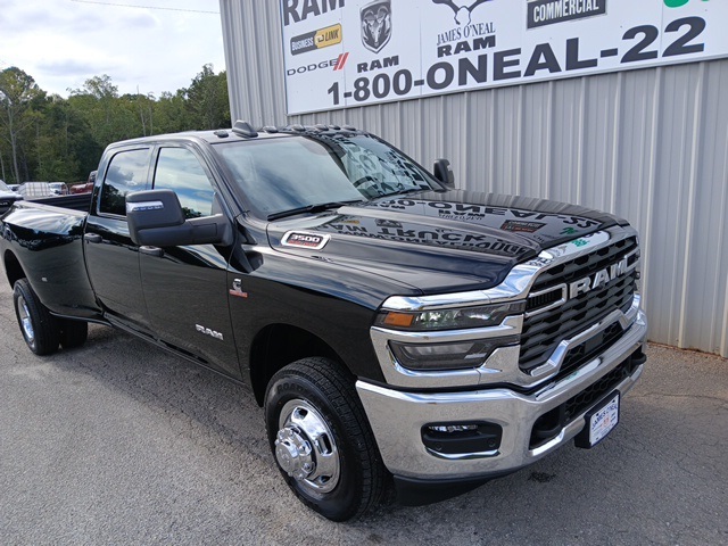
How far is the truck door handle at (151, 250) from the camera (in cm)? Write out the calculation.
Endpoints: (139, 248), (163, 253)
Physical size ≈ 16.6 cm
Size in pixels = sqrt((163 - 139)^2 + (253 - 248)^2) = 25 px
Focal length ≈ 550 px
Depth = focal length * physical size / size in pixels = 550 * 16.6 / 25 = 365.2 cm
